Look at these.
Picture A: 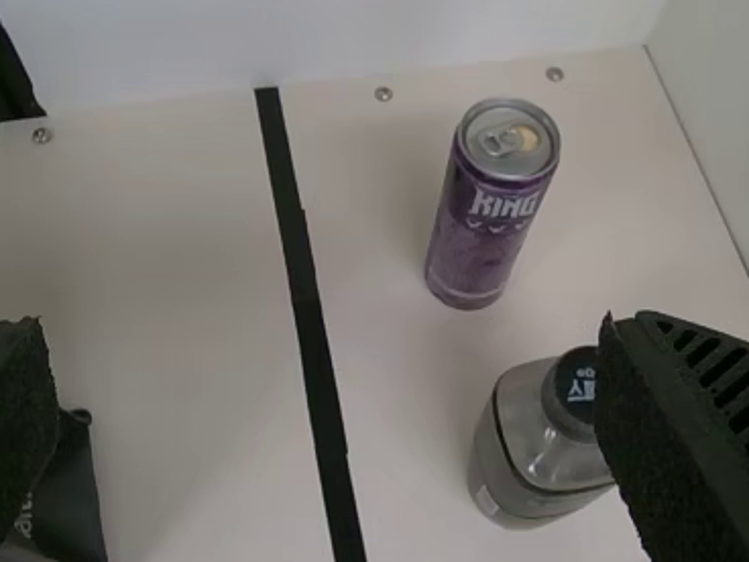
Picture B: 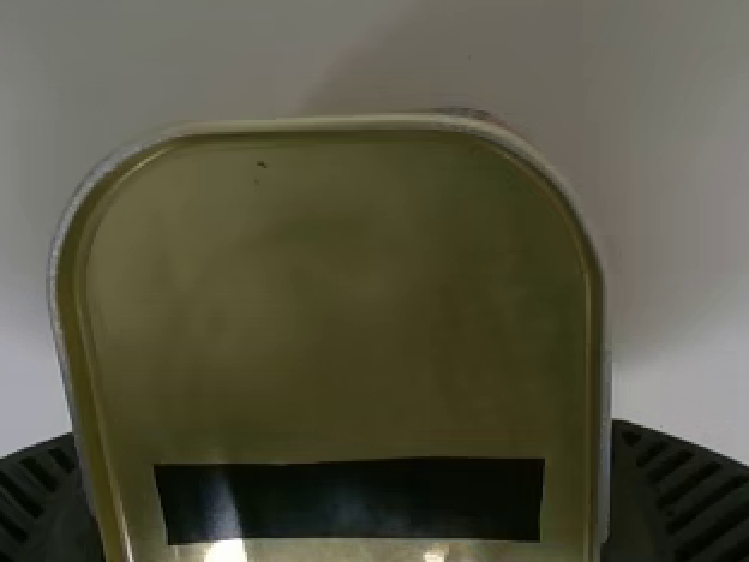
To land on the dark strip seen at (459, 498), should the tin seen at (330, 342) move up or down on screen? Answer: down
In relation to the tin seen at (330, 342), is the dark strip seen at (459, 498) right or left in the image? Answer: right
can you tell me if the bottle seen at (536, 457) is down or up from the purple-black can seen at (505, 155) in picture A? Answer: down
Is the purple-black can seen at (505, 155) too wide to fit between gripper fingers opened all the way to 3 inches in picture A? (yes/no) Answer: No
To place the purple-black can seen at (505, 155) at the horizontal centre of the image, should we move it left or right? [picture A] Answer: left
